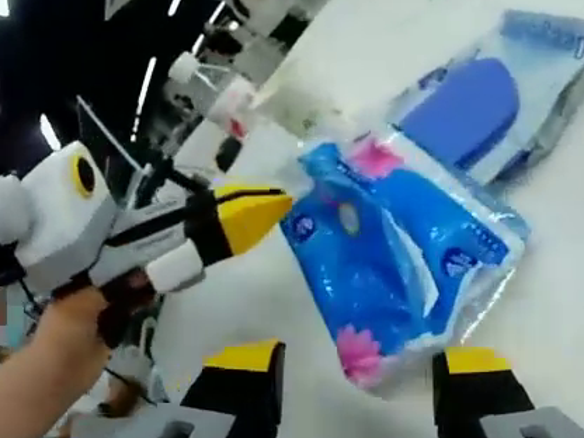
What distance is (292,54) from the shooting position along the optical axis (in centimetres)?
73.3

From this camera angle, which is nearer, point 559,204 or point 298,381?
point 559,204

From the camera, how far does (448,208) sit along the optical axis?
118 millimetres

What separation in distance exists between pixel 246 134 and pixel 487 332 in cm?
28.4

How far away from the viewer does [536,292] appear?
8.9cm

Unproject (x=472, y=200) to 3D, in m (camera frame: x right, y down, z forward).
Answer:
(0.079, -0.008, 0.114)

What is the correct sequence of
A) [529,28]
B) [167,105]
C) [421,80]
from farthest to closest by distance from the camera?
[167,105] > [421,80] > [529,28]

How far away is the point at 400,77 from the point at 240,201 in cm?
19.4

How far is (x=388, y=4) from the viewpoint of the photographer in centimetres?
38.8

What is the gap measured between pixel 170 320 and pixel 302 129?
1.357ft

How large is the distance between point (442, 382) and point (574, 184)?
10.7 cm

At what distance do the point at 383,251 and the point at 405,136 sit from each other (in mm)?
79

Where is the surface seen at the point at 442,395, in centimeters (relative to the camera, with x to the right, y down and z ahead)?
(4.0, 5.2, 6.7)

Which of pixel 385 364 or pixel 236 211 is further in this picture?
pixel 236 211

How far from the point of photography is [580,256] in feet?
0.252

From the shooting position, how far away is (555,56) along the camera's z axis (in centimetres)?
10.0

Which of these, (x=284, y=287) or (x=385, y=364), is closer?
(x=385, y=364)

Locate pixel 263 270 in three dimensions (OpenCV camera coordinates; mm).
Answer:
(-28, 49, 283)

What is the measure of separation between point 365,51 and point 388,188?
296 mm

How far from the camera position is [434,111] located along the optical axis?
0.566 feet

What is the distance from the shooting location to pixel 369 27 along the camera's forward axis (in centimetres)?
38.8

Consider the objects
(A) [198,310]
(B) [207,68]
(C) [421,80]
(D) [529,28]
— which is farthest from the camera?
(A) [198,310]

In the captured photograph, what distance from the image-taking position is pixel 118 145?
1.778 feet
